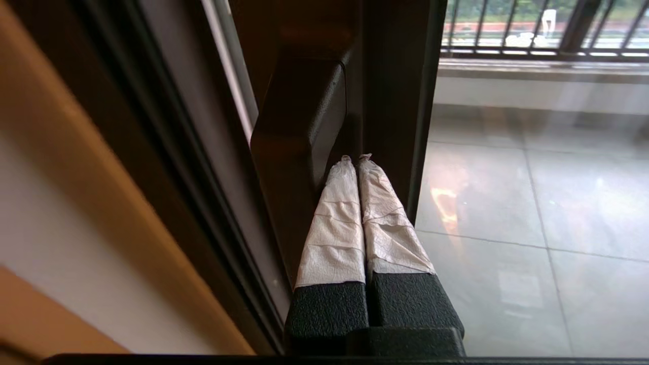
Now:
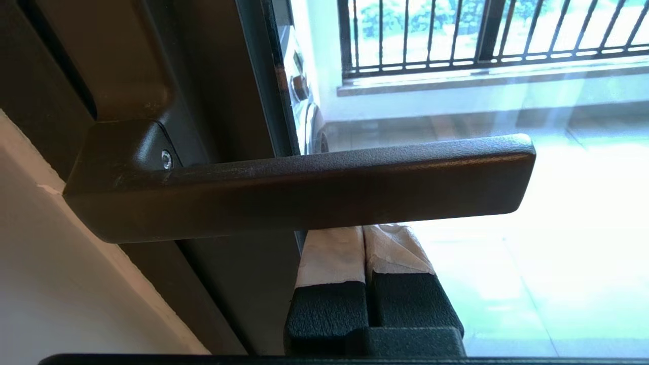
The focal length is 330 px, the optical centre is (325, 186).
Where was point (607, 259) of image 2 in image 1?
out of view
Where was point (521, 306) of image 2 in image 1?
[546, 320]
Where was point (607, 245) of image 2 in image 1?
out of view
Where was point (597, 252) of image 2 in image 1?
out of view
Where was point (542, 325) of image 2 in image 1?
[564, 343]
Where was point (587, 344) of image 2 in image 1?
out of view
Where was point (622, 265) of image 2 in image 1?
out of view
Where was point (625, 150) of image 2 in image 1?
out of view
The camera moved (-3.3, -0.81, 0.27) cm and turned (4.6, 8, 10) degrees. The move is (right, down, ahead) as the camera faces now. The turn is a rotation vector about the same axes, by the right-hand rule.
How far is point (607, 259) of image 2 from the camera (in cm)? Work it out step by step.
In image 1: out of view, so can't triangulate
Estimated depth ≈ 125.3 cm
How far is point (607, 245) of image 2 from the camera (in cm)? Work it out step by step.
In image 1: out of view, so can't triangulate
Estimated depth ≈ 129.4 cm
